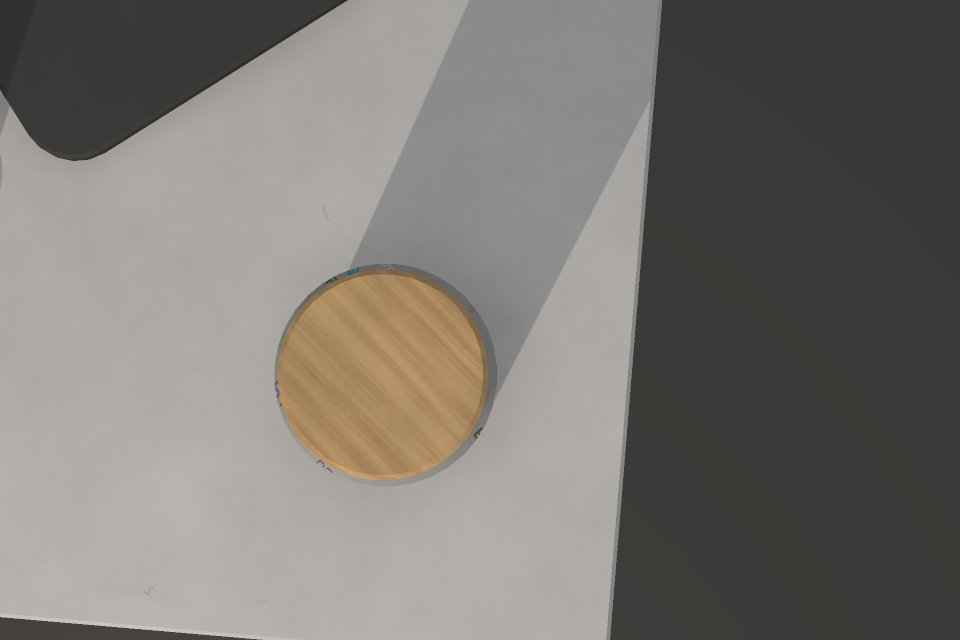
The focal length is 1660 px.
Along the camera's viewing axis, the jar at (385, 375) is 64.0 cm out.
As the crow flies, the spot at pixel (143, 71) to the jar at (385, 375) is 23.8 cm.
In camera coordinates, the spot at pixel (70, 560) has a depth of 78.9 cm.
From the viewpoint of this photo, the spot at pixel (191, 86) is 78.9 cm away.
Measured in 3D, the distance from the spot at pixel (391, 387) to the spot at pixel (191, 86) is 22.7 cm.
